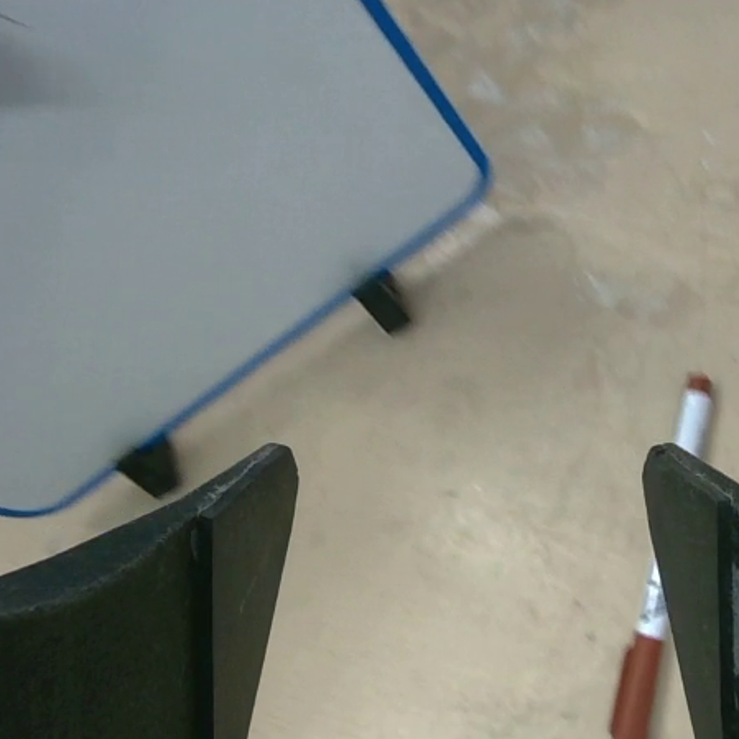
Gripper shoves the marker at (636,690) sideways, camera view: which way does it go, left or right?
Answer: right
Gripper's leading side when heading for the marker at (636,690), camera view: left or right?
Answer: right
